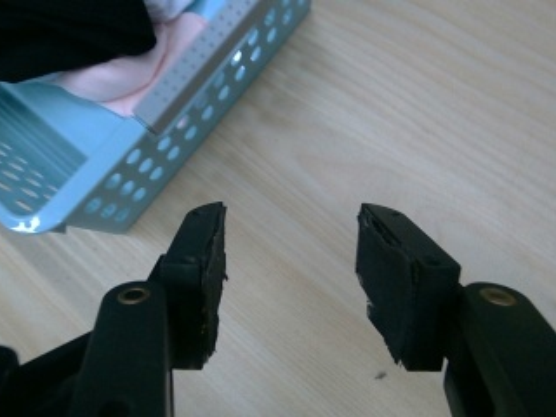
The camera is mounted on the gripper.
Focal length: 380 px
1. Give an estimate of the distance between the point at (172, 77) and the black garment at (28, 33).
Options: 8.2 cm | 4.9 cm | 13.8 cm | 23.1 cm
13.8 cm
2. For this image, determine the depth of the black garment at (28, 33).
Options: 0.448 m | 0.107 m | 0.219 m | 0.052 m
0.219 m
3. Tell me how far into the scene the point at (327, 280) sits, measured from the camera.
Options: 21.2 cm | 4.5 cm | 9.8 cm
21.2 cm
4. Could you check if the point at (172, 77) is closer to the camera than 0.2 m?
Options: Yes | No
Yes
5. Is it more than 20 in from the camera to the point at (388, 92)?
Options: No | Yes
No
